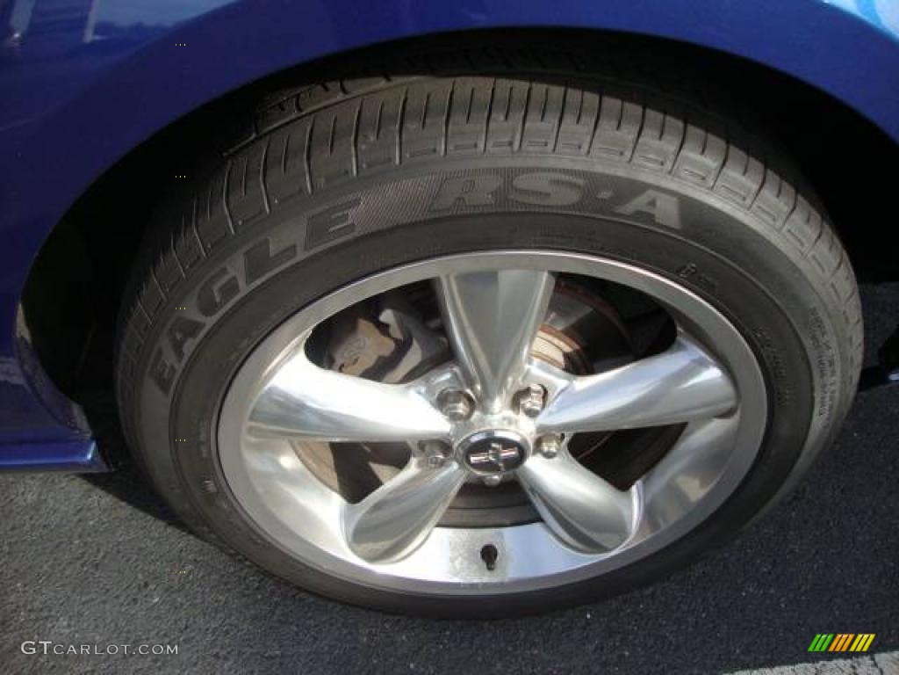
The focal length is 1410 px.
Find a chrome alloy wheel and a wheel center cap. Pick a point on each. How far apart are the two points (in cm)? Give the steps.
Chrome alloy wheel: pixel (491, 431), depth ≈ 131.5 cm
Wheel center cap: pixel (492, 452), depth ≈ 133.6 cm
Difference across the image ≈ 2.1 cm
Depth difference = 133.6 − 131.5 = 2.1 cm
Distance = √(difference across the image² + depth difference²) = √(2.1² + 2.1²) = 3.0 cm
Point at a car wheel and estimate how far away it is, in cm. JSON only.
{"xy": [485, 340], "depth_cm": 124.9}
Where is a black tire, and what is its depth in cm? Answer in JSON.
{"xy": [478, 198], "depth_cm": 112.7}
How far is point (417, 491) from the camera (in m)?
1.38
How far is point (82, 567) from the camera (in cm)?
154.4
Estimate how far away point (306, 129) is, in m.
1.14
